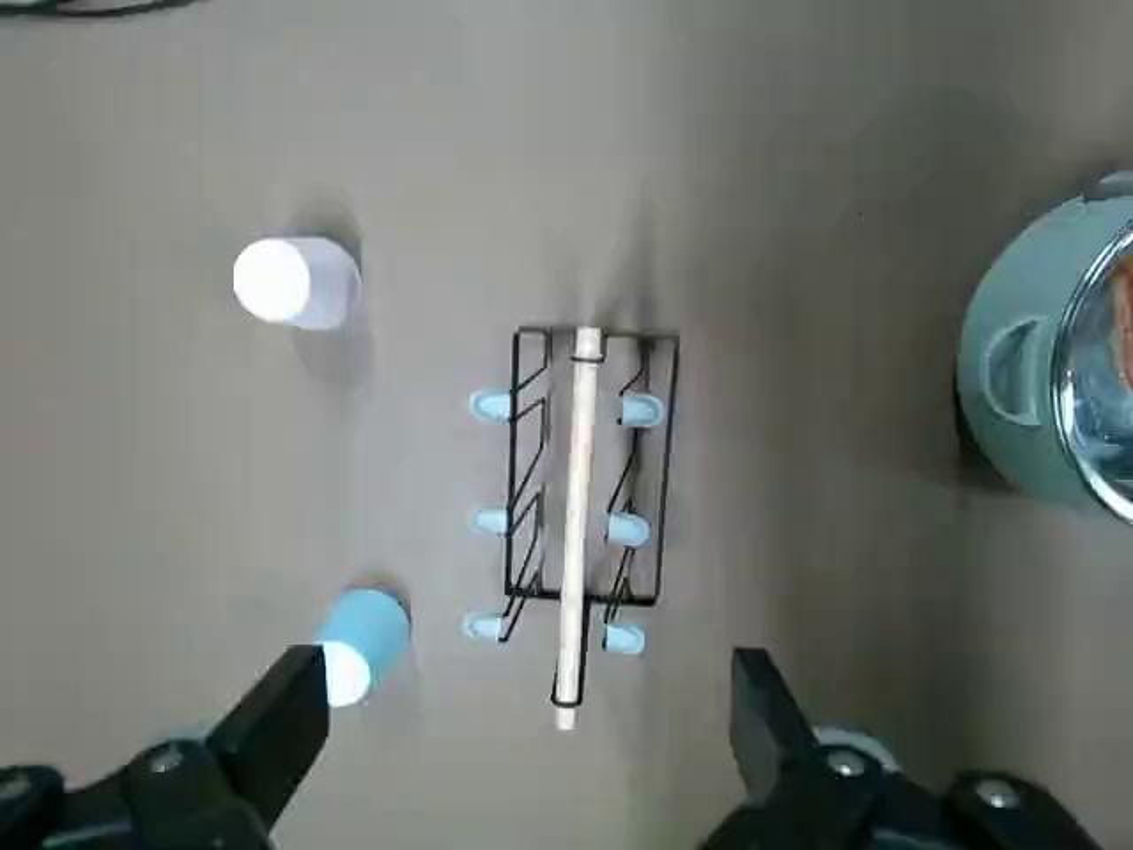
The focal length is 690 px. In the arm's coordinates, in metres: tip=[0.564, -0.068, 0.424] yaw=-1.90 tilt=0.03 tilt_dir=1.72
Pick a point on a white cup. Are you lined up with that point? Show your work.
White cup: at (301, 282)
Where the gripper would land: (575, 461)
Gap right in the image ≈ -0.197 m
Gap up in the image ≈ 0.111 m
Image right, in the arm's axes = (cos(yaw), sin(yaw)) = (cos(-1.90), sin(-1.90)) = (-0.323, -0.946)
Image up, in the arm's axes = (-sin(yaw), cos(yaw)) = (0.946, -0.323)
Move = gap right * image right + gap up * image up = -0.197 * (-0.323, -0.946) + 0.111 * (0.946, -0.323) = (0.169, 0.151) m
Target = tip + move = (0.564, -0.068) + (0.169, 0.151) = (0.733, 0.083) m
Length of the move = sqrt(0.169^2 + 0.151^2) = 0.227 m
Lined up (within 0.02 m)? 0.227 >= 0.02, so no
